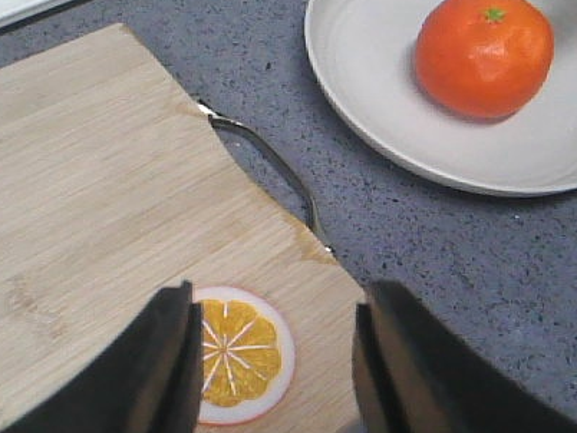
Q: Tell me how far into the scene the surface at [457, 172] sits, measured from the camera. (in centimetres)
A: Roughly 37.4 centimetres.
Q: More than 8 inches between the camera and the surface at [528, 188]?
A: yes
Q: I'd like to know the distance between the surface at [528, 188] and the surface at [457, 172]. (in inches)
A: Roughly 1.5 inches in a straight line.
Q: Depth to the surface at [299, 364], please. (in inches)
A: Maybe 11.4 inches.
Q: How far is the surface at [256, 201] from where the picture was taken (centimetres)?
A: I'd estimate 32.9 centimetres.
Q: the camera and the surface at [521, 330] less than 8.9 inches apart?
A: no
